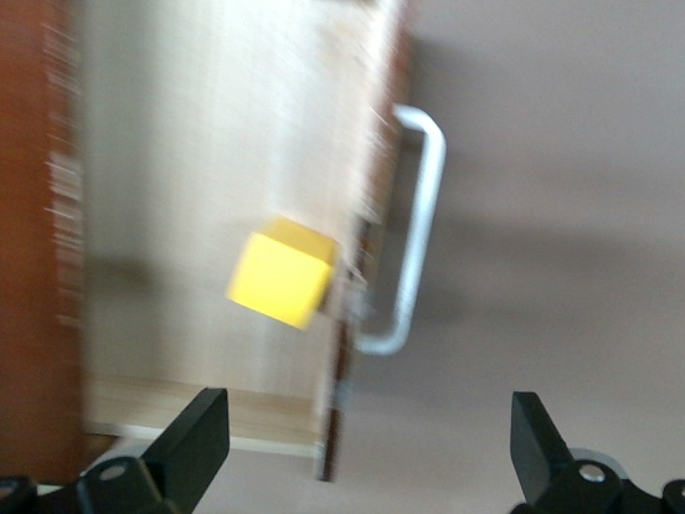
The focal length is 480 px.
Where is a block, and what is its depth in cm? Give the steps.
Pixel: (284, 272)
Opposite edges: (265, 316), (305, 226)
Span in pixels = sqrt((305 - 265)^2 + (316 - 226)^2) = 98 px
True span ≈ 6.7 cm
Depth = focal length * true span / span in pixels = 480 * 6.7 / 98 = 32.8 cm
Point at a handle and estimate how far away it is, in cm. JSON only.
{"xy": [417, 230], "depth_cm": 31.8}
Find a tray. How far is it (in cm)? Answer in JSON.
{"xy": [199, 104], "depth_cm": 31.7}
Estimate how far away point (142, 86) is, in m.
0.31
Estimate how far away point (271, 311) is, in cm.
30.9
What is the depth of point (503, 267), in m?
0.47
